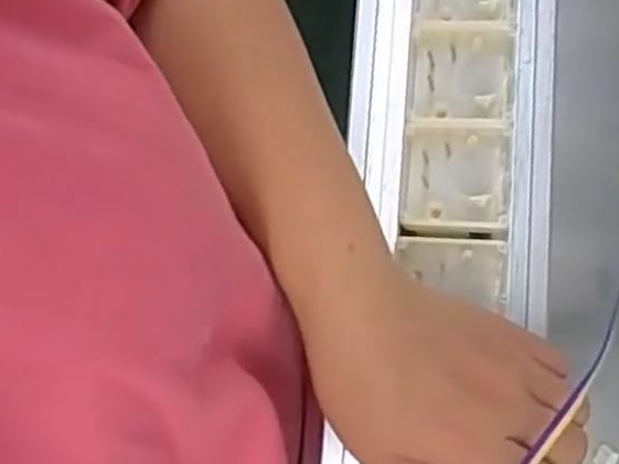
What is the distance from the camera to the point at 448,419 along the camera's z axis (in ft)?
0.994

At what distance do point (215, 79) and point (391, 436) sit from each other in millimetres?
158

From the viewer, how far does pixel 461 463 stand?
30.4cm

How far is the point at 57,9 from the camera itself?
0.755 feet

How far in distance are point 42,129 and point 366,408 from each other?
16.5cm

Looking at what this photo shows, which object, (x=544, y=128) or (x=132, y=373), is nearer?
(x=132, y=373)

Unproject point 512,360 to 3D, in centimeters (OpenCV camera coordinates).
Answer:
(8.4, 5.4, 31.8)

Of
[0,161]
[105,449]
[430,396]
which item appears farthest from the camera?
[430,396]

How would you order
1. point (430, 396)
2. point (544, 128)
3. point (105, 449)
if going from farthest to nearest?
point (544, 128), point (430, 396), point (105, 449)

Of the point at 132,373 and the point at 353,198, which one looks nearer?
the point at 132,373

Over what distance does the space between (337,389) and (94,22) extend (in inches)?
6.49

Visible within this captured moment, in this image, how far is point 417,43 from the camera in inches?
15.02

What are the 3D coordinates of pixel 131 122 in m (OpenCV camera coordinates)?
(-0.051, -0.032, 0.242)

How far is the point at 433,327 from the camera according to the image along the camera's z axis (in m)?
0.321

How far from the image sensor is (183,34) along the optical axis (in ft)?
1.051

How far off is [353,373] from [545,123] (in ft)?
0.537

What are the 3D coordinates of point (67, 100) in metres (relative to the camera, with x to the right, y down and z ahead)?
(-0.065, -0.036, 0.226)

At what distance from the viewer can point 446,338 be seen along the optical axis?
31.8 centimetres

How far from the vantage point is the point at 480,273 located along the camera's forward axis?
368mm

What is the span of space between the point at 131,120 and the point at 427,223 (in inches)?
6.53

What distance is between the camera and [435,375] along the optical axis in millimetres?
309

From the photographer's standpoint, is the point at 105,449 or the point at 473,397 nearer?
the point at 105,449

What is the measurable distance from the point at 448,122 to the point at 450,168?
0.076 feet
